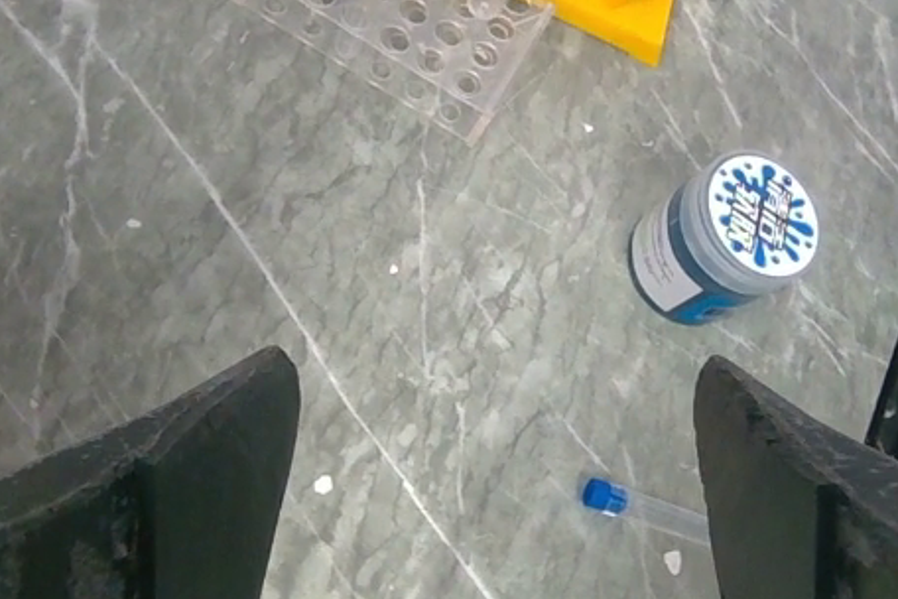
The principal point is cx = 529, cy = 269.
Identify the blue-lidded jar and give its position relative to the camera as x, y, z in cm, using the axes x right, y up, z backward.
(8.2, 1.5, -36.5)

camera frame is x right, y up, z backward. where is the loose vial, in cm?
(4.9, -10.6, -38.4)

